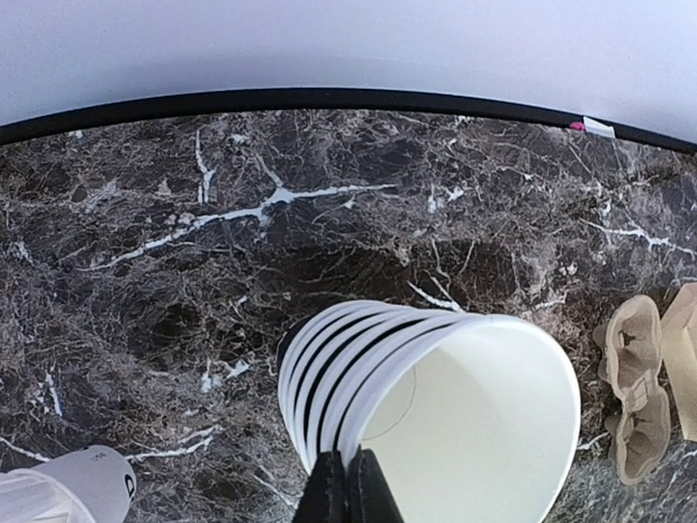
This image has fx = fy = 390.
Depth of the point at [557, 260] from the viewer?
A. 15.7 centimeters B. 56.5 centimeters C. 36.9 centimeters D. 24.1 centimeters
C

Who's closer to the camera, the point at [169, 32] or the point at [623, 371]?
A. the point at [623, 371] B. the point at [169, 32]
B

Let me know the depth of the point at [70, 430].
A. 7.5 centimeters B. 25.6 centimeters C. 11.2 centimeters D. 17.0 centimeters
B

Is the point at [531, 450] more than 5.2 centimeters from where the picture was taken?
A. Yes B. No
A

how far away is the point at [218, 159] from the camera in this shot
A. 90.1 centimeters B. 31.7 centimeters C. 151.8 centimeters D. 53.4 centimeters
B

Is the point at [153, 462] more than 46 centimeters from where the picture was taken?
A. Yes B. No
B

